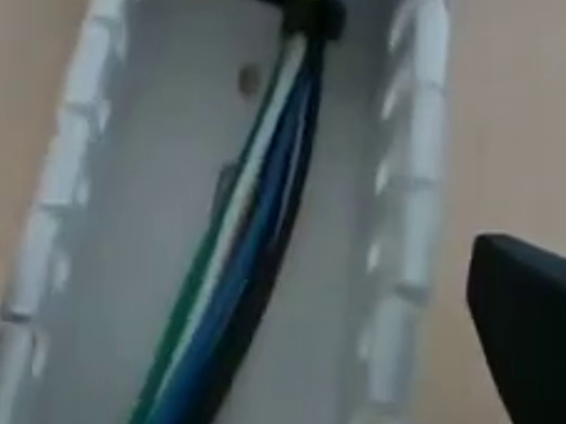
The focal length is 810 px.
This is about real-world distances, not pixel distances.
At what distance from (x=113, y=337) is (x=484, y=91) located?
96mm

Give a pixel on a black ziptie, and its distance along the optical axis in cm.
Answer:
(307, 8), 16.7 cm

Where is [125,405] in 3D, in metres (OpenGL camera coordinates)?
(-0.029, -0.035, -0.149)

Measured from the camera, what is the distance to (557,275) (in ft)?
0.320

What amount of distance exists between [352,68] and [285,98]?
0.064ft

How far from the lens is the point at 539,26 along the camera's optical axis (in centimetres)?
19.0

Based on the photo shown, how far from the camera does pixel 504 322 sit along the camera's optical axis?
0.341 feet

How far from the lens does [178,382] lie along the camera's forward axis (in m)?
0.149

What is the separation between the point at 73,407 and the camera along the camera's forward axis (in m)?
0.147

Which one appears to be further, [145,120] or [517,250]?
[145,120]

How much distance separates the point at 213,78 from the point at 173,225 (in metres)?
0.034

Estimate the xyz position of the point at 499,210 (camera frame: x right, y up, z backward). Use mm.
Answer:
(43, 1, -174)

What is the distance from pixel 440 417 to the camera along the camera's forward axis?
0.158m

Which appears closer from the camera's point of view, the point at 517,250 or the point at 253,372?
the point at 517,250

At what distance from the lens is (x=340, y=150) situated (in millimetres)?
172

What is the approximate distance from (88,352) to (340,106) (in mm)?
73

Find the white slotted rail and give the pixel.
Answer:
(390, 255)

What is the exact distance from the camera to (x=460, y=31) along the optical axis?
18.7 centimetres
